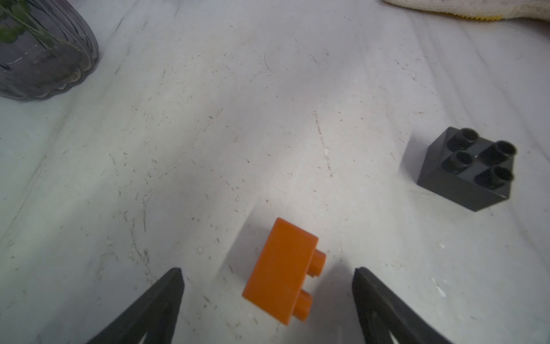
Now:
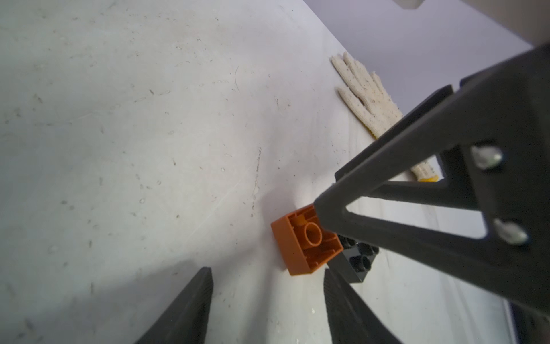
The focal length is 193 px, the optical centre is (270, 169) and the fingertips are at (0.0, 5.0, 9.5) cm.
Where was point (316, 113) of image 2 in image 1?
[362, 41]
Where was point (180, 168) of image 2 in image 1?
[253, 163]
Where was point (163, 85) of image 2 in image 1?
[215, 107]
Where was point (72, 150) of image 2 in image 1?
[183, 184]
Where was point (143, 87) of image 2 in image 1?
[204, 117]
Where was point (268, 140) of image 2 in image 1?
[319, 100]
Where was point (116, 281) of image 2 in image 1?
[244, 261]
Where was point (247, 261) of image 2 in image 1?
[344, 217]
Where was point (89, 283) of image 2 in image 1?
[228, 266]
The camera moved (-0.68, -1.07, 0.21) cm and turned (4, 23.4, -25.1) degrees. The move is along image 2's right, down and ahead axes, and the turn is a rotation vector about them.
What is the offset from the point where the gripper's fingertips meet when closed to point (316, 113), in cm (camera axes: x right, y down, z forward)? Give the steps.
Same point in image 1: (362, 41)
Lens distortion: small, but non-square pixels can throw off triangulation
Depth by eye ≈ 22.1 cm
Right of the camera ≈ 5.3 cm
Down from the camera ≈ -6.0 cm
From the fingertips = (right, down, depth) − fingertips = (5.3, -6.0, 22.1) − (0.0, 5.0, 9.5) = (5.3, -11.0, 12.6) cm
Between the fingers? no
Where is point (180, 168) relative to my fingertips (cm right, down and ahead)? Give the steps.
Same point in image 1: (253, 163)
Lens distortion: small
Without the rotation = (253, 163) rotated by (-4, -23.4, 25.1) degrees = (170, 150)
Parallax in y = 150 − 168 = -18 px
Pixels from centre = 150 − 169 = -19 px
Depth = (focal length × move down − pixels from centre × move ahead) / parallax = (193 × (-1.07) − (-19) × 0.21) / (-18) = (-206.51 − (-3.99)) / (-18) = -202.52 / (-18) = 11.3 cm
Right of the camera = (x − centre x) × depth / focal length = (180 − 270) × 11.3 / 193 = -5.3 cm
Down from the camera = (y − centre y) × depth / focal length = (168 − 169) × 11.3 / 193 = -0.1 cm
From the fingertips = (right, down, depth) − fingertips = (-5.3, -0.1, 11.3) − (0.0, 5.0, 9.5) = (-5.3, -5.1, 1.8) cm
Between the fingers? no
